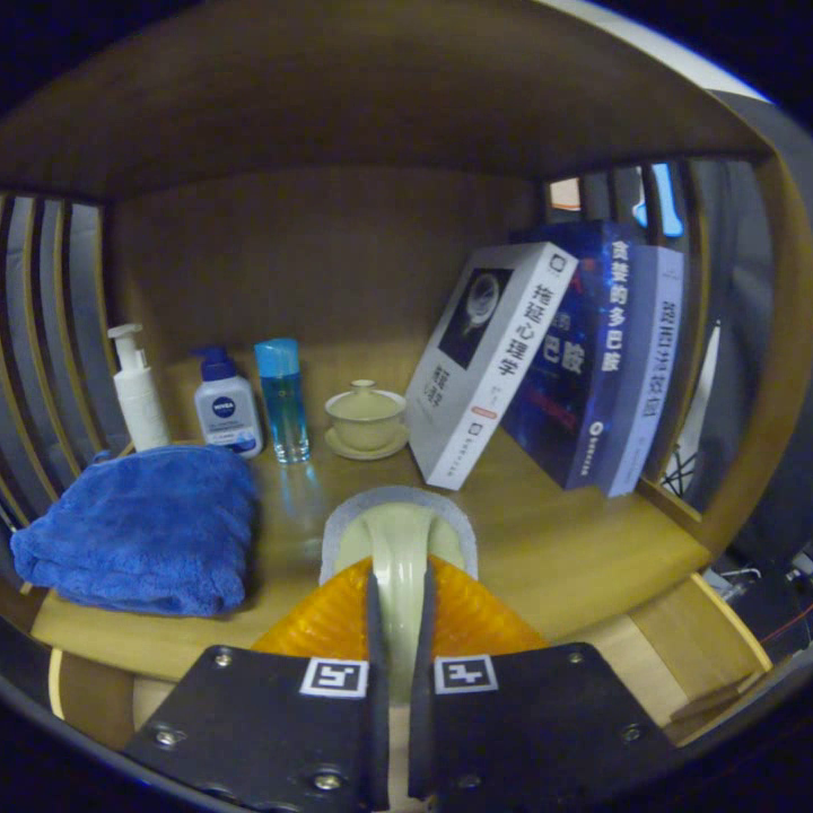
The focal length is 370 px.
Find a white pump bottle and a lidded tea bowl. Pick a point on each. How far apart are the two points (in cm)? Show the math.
White pump bottle: at (137, 390), depth ≈ 30.1 cm
Lidded tea bowl: at (365, 417), depth ≈ 34.5 cm
Difference across the image ≈ 23.3 cm
Depth difference = 34.5 − 30.1 = 4.4 cm
Distance = √(difference across the image² + depth difference²) = √(23.3² + 4.4²) = 23.7 cm
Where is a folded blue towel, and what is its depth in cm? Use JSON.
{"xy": [147, 526], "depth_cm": 18.2}
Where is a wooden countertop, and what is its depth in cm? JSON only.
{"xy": [576, 541], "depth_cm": 25.1}
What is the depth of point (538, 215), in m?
0.383
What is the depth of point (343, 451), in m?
0.367
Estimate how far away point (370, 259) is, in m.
0.377
